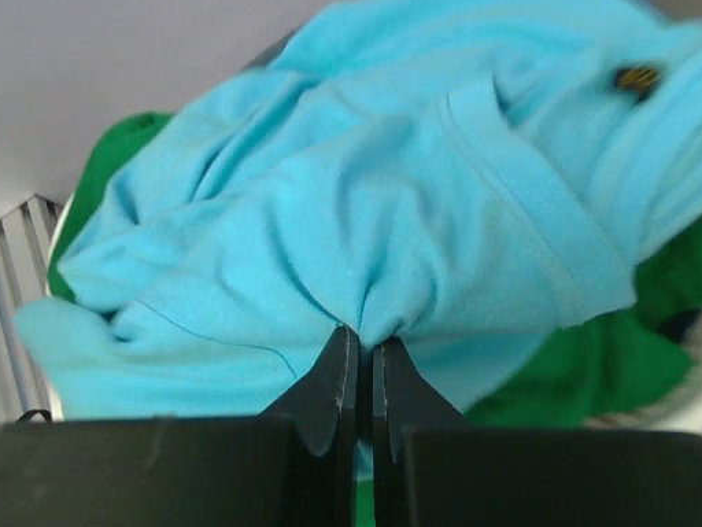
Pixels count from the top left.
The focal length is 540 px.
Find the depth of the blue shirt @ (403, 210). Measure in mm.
158 mm from the camera.
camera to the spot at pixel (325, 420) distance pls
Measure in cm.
8 cm from the camera.
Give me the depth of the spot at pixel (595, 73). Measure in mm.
That's 180 mm.
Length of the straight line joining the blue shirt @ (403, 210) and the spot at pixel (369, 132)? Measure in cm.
4 cm or so.
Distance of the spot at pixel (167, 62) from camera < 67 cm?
Yes
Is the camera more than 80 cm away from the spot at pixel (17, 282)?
No
